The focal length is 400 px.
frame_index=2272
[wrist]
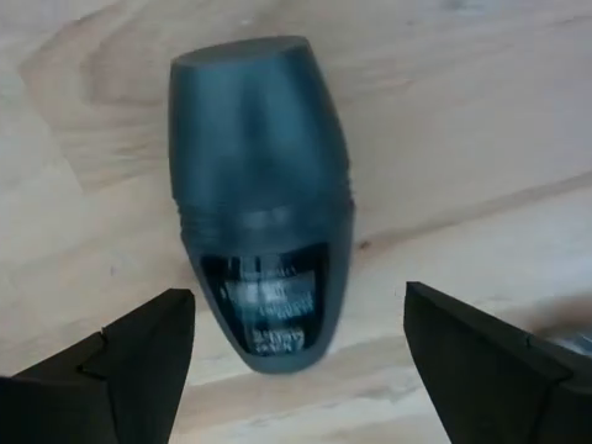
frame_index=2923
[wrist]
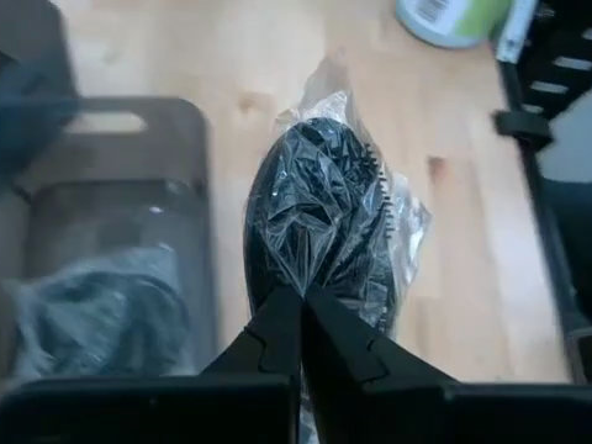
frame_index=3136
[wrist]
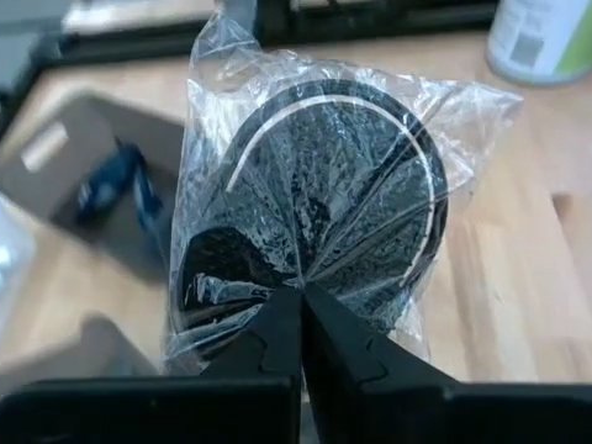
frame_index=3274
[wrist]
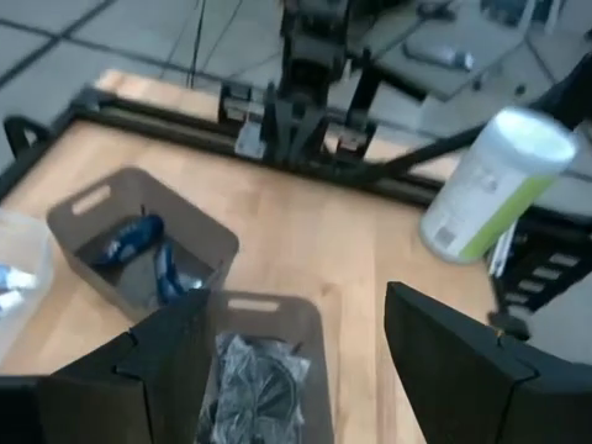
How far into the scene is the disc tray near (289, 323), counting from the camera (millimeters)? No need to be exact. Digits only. 464
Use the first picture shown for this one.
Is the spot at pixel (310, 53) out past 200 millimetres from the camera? no
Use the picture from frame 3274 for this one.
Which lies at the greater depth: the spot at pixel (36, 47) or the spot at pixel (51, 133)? spot at pixel (36, 47)
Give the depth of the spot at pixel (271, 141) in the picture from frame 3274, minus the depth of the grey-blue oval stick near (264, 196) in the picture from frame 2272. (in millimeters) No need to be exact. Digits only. 350
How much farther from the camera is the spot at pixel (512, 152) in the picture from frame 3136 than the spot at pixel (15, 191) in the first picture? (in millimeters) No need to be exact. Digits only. 266
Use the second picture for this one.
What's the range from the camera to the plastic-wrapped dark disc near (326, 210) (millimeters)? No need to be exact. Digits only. 122
